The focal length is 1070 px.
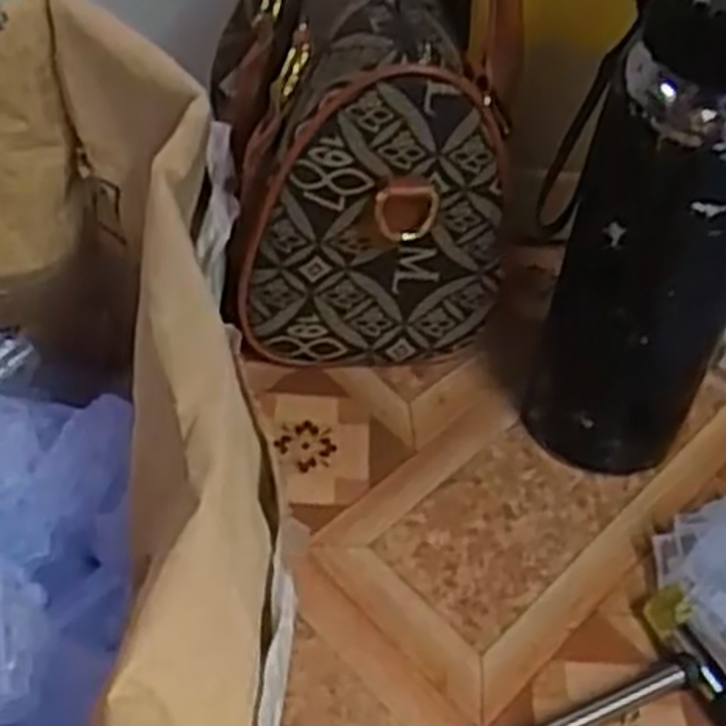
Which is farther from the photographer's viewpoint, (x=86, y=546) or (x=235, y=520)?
(x=86, y=546)

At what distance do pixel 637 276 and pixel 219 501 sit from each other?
181mm

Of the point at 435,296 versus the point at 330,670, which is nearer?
the point at 330,670

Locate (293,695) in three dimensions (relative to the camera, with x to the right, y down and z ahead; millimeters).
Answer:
(-25, 120, 390)

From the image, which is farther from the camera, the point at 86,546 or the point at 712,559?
the point at 86,546

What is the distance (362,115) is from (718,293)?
161 millimetres

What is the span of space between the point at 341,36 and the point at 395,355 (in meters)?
0.151

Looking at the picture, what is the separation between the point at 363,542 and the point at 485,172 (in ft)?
0.543

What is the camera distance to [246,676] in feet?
1.096

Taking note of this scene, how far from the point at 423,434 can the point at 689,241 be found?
16.1 cm

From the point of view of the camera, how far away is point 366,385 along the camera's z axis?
0.515m

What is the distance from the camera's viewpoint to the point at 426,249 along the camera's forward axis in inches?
18.98

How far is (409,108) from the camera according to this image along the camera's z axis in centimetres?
43.9

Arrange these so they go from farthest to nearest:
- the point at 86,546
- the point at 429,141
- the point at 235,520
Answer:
1. the point at 86,546
2. the point at 429,141
3. the point at 235,520

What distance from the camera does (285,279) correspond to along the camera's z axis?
18.94 inches

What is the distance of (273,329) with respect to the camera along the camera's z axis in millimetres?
499

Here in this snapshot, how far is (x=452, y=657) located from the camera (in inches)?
15.99

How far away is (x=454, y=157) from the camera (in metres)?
0.450

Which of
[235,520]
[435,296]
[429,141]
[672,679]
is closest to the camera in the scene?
[235,520]

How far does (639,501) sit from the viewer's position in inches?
18.70

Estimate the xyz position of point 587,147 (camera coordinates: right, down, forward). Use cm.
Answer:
(9.0, -8.6, 42.4)

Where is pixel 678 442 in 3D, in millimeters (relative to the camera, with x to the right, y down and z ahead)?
(151, 38, 506)

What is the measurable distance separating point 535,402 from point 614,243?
0.344ft
